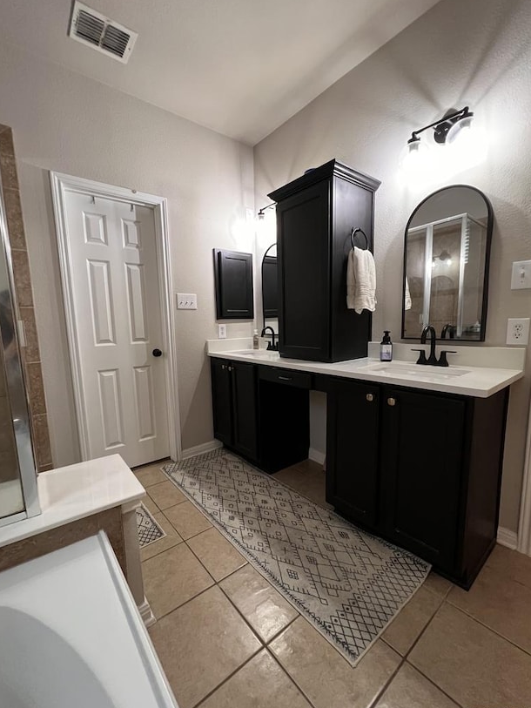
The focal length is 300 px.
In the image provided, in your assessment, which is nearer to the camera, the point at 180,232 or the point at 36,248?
the point at 36,248

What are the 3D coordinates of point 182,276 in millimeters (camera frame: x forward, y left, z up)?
(2435, 677, 625)

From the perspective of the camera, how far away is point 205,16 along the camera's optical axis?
164 centimetres

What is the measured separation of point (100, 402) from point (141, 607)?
1.44m

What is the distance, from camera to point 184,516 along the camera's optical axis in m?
1.78

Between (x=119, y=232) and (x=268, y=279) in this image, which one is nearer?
(x=119, y=232)

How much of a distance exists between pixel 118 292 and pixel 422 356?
2106 mm

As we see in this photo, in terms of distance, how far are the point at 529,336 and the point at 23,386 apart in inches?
80.9

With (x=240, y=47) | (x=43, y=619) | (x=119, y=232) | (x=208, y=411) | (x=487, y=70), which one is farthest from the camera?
(x=208, y=411)

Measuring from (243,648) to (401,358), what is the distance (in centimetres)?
161

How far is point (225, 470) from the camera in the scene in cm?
233

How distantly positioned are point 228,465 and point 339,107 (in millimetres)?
2739

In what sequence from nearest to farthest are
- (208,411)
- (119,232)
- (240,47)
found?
(240,47)
(119,232)
(208,411)

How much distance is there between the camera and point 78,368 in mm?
2025

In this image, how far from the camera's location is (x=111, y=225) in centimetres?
216

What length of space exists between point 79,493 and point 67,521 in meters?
0.14

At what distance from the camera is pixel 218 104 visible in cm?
228

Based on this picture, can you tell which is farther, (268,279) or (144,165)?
(268,279)

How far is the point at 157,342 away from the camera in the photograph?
2435 mm

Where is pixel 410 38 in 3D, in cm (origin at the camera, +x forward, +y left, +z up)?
(173, -81, 176)

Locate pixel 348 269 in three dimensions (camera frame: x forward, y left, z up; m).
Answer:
(1.81, -0.49, 0.50)

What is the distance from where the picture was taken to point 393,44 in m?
1.81

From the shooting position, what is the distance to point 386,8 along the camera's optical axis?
1648mm
